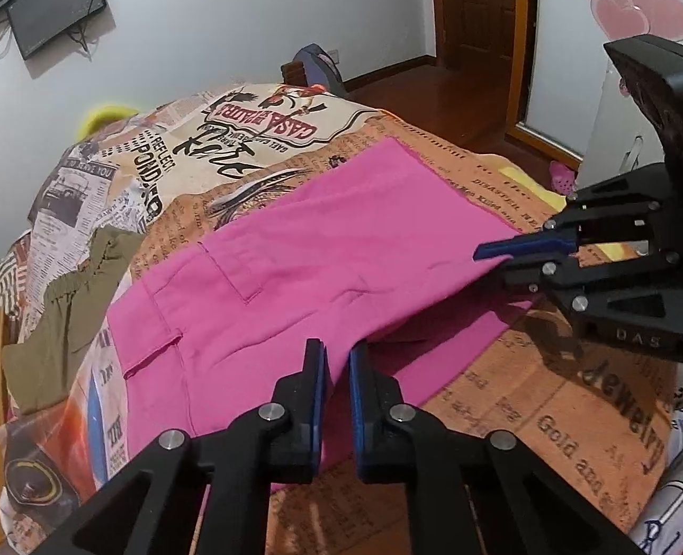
> Now determine: the spot at pixel 562,213 or the spot at pixel 277,520, which is farther from the camera?
the spot at pixel 562,213
> The spot at pixel 478,394 — depth, in mm? Roughly is fine.
about 141mm
> Given 100mm, is the spot at pixel 474,218 nearer the camera than that?
no
> Compare the depth of the spot at pixel 66,206 and the spot at pixel 385,177; which is closer to the camera?
the spot at pixel 385,177
> The spot at pixel 478,394 and the spot at pixel 66,206: distance, in mm? Roughly is fine.
about 715mm
> Find the distance between the spot at pixel 158,144 and the camera. Use mm. Roughly is fine.
about 538mm
> distance the spot at pixel 385,177 and the spot at pixel 474,218
Use mm. Roughly is fine.
about 107mm
